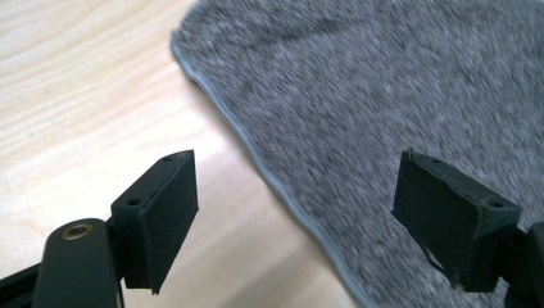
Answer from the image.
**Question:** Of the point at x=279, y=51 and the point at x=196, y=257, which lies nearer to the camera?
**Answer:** the point at x=196, y=257

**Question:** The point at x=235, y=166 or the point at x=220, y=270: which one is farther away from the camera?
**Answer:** the point at x=235, y=166

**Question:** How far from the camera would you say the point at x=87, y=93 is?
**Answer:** roughly 15.8cm

